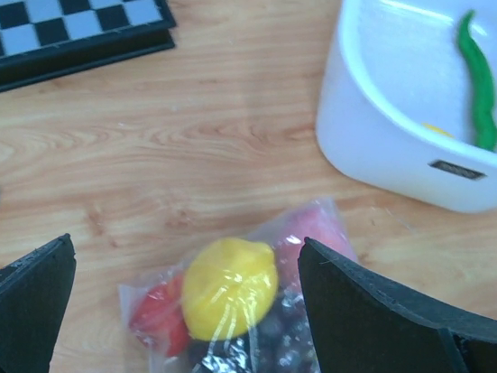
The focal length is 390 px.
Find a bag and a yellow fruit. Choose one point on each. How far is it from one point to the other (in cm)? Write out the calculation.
Bag: at (213, 313), depth ~ 28.6 cm
Yellow fruit: at (229, 289), depth ~ 28.5 cm
Difference in the image plane ~ 2.2 cm
Depth difference = 28.6 - 28.5 = 0.1 cm
Straight-line distance = sqrt(difference in the image plane**2 + depth difference**2) = sqrt(2.2**2 + 0.1**2) = 2.2 cm
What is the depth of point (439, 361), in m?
0.068
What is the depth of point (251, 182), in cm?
43.2
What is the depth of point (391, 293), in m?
0.096
